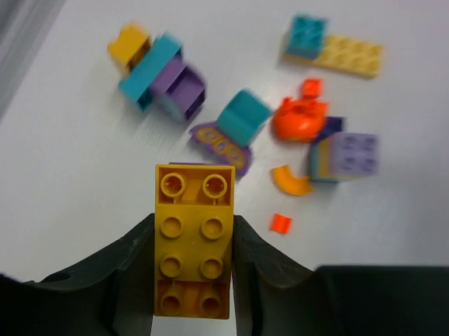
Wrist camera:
Tap the orange dome on its right side, camera view. Does the orange dome end up closer or farther, relative to the yellow-orange two-by-four brick located at (192, 238)?
closer
If I tell someone standing where the camera is to look right of the orange dome to find the yellow-orange two-by-four brick located at (192, 238), is that correct advice?
no
If this were one lens of a stereo pair, which would show the smaller disparity between left and right images: the orange dome or the yellow-orange two-by-four brick located at (192, 238)?
the orange dome
